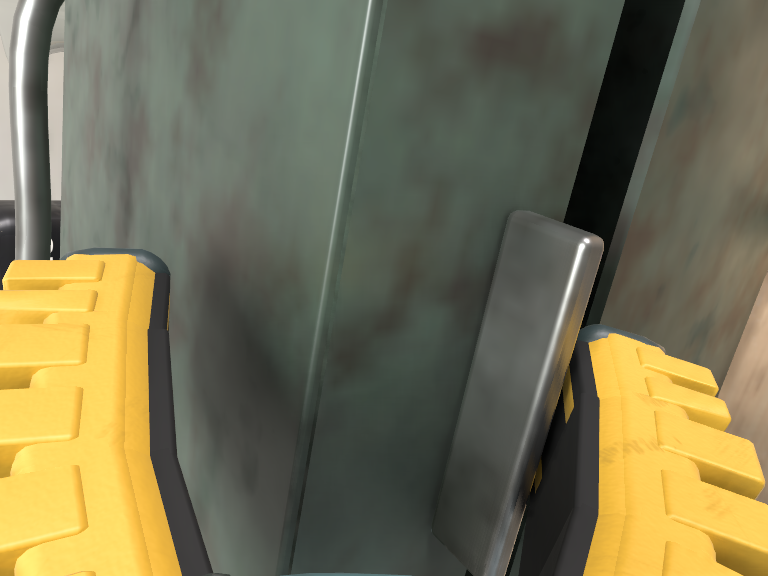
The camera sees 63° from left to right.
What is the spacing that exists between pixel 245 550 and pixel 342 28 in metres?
0.096

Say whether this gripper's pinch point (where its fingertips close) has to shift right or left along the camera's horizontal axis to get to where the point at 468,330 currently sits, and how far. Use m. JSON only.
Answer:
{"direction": "right", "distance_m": 0.019}

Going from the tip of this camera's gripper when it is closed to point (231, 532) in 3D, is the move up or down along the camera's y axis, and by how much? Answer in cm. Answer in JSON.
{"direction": "down", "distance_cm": 3.2}

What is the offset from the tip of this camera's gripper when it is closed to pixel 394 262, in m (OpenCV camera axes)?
(0.005, -0.022, -0.017)

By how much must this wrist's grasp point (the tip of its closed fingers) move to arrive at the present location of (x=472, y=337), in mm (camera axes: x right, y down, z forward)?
(20, -8, 1)

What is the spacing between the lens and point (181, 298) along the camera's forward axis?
0.475 ft

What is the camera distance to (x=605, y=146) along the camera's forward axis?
264 mm

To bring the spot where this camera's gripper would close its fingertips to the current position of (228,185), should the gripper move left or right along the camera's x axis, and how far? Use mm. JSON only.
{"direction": "left", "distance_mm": 26}

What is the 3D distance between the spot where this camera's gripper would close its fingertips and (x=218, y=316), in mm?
34

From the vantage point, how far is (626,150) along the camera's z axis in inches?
10.16

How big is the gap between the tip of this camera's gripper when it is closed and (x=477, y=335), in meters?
0.023

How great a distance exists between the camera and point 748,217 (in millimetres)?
191

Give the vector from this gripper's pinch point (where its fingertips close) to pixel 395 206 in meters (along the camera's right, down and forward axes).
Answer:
(0.005, -0.030, -0.021)

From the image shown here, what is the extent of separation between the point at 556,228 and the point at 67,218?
207 mm

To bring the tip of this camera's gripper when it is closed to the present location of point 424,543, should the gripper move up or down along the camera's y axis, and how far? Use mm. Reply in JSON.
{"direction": "down", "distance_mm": 36}

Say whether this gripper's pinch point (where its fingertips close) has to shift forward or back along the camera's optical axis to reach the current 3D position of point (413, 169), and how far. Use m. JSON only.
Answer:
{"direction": "back", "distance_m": 0.022}

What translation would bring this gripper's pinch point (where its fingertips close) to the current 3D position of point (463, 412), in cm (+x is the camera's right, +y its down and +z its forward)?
(1.9, 0.6, 0.4)

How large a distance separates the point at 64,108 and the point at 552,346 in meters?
0.215

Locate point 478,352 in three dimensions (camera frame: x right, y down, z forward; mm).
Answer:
(18, 12, 117)

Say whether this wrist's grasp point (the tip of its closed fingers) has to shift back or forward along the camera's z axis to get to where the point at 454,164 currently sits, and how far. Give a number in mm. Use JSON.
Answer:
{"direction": "back", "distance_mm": 17}
